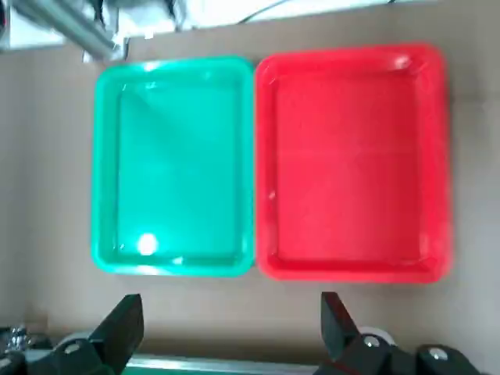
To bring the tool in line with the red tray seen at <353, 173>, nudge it right.
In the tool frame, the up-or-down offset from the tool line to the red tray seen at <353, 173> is 0.042 m up.
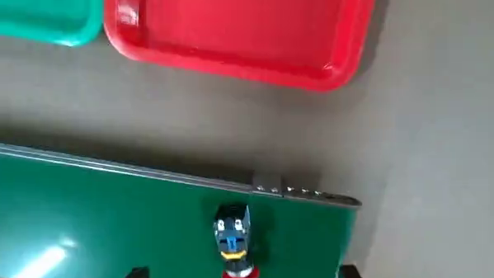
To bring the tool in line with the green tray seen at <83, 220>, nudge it left.
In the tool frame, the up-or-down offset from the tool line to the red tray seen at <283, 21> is 0.177 m up.
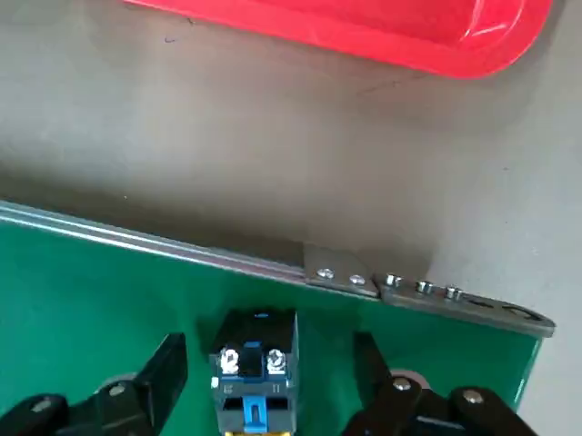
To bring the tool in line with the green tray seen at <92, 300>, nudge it left.
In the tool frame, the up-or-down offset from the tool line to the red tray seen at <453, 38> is 0.150 m up.
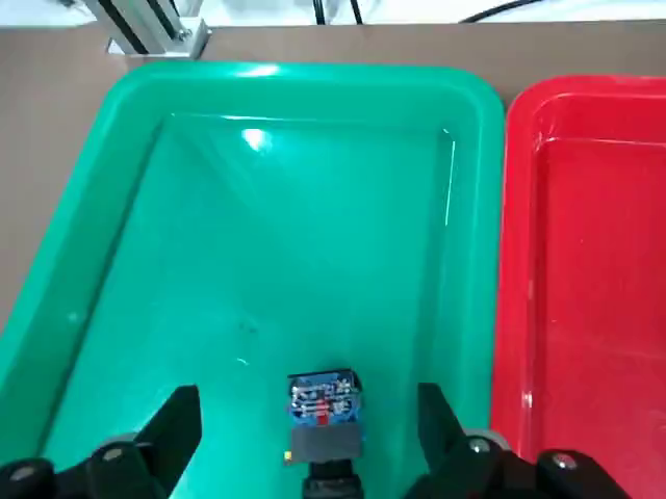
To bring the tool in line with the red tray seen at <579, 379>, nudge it right.
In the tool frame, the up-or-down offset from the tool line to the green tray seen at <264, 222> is 0.060 m up.
